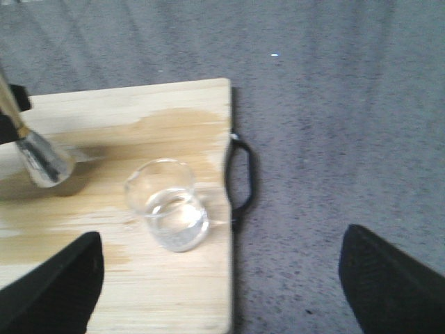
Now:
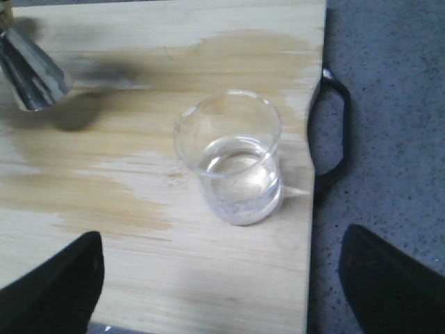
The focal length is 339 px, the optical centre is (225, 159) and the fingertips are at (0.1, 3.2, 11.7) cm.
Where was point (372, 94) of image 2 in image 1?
[268, 148]
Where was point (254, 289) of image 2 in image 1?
[193, 294]
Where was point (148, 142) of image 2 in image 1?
[106, 200]
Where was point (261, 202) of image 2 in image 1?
[192, 232]
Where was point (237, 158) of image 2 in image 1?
[173, 203]
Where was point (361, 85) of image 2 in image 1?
[260, 142]
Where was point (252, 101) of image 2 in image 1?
[174, 164]
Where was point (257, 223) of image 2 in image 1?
[193, 248]
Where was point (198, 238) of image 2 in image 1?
[151, 265]
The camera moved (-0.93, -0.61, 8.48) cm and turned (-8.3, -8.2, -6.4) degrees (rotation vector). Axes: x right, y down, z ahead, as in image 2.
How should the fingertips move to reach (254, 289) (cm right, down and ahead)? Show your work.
Same point in image 1: (193, 294)
Lens distortion: small
With the camera's turn undone = (193, 294) rotated by (8.3, 8.2, 6.4) degrees = (230, 238)
Parallax in y = 238 - 289 = -51 px
Pixels from centre = 238 - 159 = 79 px
Depth = (focal length · move down - pixels from centre · move ahead) / parallax = (339 · (-0.61) - 79 · 8.48) / (-51) = (-206.79 - 669.92) / (-51) = -876.71 / (-51) = 17.2 cm
Right of the camera = (x - centre x) · depth / focal length = (254 - 225) · 17.2 / 339 = 1.5 cm
Down from the camera = (y - centre y) · depth / focal length = (289 - 159) · 17.2 / 339 = 6.6 cm
From the fingertips = (right, down, depth) - fingertips = (1.5, 6.6, 17.2) - (0.1, 3.2, 11.7) = (1.4, 3.4, 5.5) cm
Between the fingers? no
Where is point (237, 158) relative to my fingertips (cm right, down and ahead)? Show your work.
Same point in image 1: (173, 203)
Lens distortion: small, but the point shifts too little to triangulate reliably
Estimated depth ≈ 19.8 cm
Right of the camera = (x - centre x) · depth / focal length = (237 - 225) · 19.8 / 339 = 0.7 cm
Down from the camera = (y - centre y) · depth / focal length = (158 - 159) · 19.8 / 339 = -0.1 cm
From the fingertips = (right, down, depth) - fingertips = (0.7, -0.1, 19.8) - (0.1, 3.2, 11.7) = (0.6, -3.3, 8.1) cm
Between the fingers? no
